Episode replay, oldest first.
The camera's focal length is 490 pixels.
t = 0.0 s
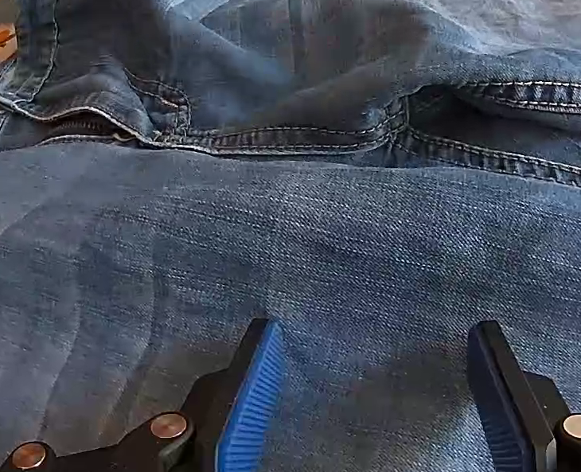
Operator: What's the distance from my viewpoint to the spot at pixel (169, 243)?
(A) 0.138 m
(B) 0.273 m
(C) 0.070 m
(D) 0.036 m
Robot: A
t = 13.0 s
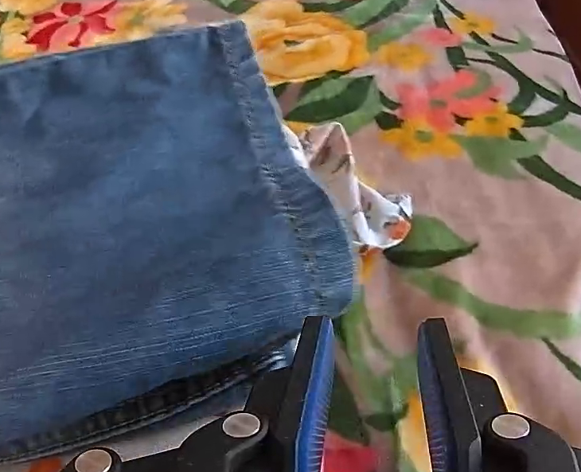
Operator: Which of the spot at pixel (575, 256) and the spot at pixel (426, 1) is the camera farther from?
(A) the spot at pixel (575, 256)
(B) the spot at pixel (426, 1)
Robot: B
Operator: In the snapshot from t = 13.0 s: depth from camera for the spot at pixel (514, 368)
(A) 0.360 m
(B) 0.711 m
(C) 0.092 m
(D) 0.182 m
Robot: A
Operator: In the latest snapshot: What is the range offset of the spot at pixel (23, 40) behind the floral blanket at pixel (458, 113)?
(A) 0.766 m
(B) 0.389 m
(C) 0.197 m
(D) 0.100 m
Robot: C
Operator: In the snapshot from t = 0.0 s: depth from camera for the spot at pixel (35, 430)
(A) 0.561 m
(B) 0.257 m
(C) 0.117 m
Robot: C
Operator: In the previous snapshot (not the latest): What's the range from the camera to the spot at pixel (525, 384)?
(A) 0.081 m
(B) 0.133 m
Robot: A
